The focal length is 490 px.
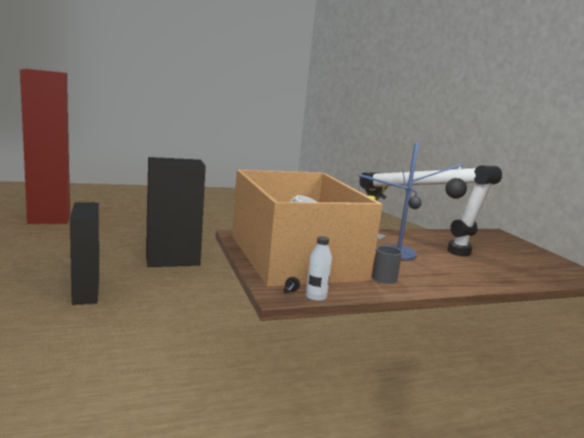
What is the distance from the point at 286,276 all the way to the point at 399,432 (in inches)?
46.27

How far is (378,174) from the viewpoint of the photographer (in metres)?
1.809

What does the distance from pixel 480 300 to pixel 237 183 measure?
0.794m

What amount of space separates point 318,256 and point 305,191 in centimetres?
50.2

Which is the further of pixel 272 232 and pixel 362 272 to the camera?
pixel 362 272

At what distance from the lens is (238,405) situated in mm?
2128

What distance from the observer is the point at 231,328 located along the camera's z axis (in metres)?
2.755

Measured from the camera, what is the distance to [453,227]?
5.415 ft

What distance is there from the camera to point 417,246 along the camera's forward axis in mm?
1698

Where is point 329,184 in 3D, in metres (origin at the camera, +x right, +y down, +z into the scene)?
(0.123, -0.111, 1.592)

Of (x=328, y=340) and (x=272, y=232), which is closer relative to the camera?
(x=272, y=232)

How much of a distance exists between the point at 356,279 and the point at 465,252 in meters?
0.507

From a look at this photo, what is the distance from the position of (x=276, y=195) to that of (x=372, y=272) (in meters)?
0.431

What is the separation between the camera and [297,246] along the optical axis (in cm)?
125.3

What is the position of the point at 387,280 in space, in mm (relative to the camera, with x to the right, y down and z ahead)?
(263, 170, 1347)

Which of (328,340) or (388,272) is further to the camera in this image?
(328,340)

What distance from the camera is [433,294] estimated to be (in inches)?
51.53

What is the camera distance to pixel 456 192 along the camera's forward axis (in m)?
1.497

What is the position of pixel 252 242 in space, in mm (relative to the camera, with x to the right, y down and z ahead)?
(-111, 65, 1388)

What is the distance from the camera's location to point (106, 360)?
2361 mm

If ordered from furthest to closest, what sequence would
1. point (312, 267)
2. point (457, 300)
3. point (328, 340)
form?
1. point (328, 340)
2. point (457, 300)
3. point (312, 267)

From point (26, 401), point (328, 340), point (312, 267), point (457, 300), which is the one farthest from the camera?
point (328, 340)

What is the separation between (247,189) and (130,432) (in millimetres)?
1142
